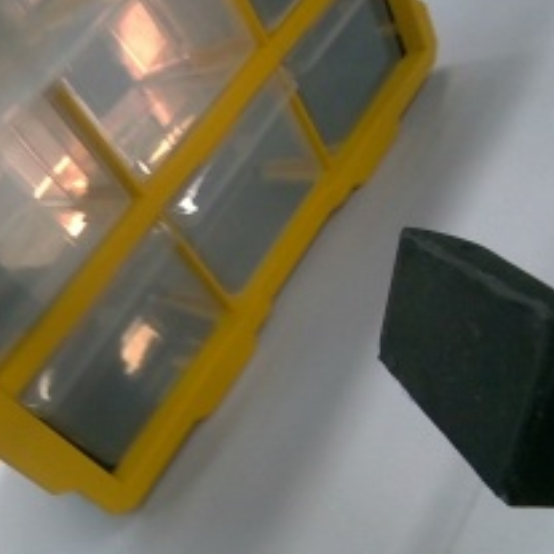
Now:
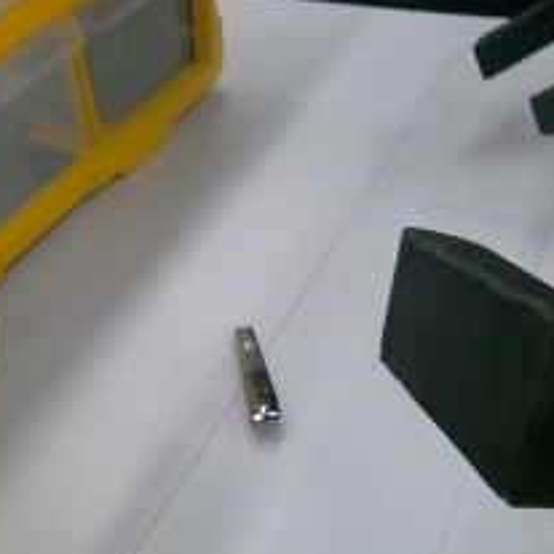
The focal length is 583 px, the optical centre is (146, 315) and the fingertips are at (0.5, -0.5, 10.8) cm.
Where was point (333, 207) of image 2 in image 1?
out of view
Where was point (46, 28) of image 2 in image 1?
[261, 87]
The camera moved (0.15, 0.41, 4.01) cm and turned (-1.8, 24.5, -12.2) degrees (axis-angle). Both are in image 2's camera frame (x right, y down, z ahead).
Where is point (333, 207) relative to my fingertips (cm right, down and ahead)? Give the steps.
Same point in image 1: out of view, so can't triangulate
Depth by eye ≈ 33.2 cm
Right of the camera = (x - centre x) * depth / focal length = (333 - 146) * 33.2 / 583 = 10.6 cm
Down from the camera = (y - centre y) * depth / focal length = (207 - 315) * 33.2 / 583 = -6.2 cm
From the fingertips = (right, down, depth) - fingertips = (10.6, -6.2, 33.2) - (0.5, -0.5, 10.8) = (10.1, -5.7, 22.4) cm
Would the fingertips close on that exact spot? no
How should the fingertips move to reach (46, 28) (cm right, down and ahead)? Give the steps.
Same point in image 1: (261, 87)
Lens distortion: small
Without the rotation = (261, 87) rotated by (1.8, -24.5, 12.2) degrees = (58, 71)
Parallax in y = 71 - 28 = 43 px
Pixels from centre = 71 - 315 = -244 px
Depth = (focal length * move down - pixels from centre * move ahead) / parallax = (583 * 0.41 - (-244) * 4.01) / 43 = (239.03 - (-978.44)) / 43 = 1217.47 / 43 = 28.3 cm
Right of the camera = (x - centre x) * depth / focal length = (46 - 146) * 28.3 / 583 = -4.9 cm
Down from the camera = (y - centre y) * depth / focal length = (28 - 315) * 28.3 / 583 = -13.9 cm
From the fingertips = (right, down, depth) - fingertips = (-4.9, -13.9, 28.3) - (0.5, -0.5, 10.8) = (-5.4, -13.4, 17.5) cm
Would the fingertips close on that exact spot? no
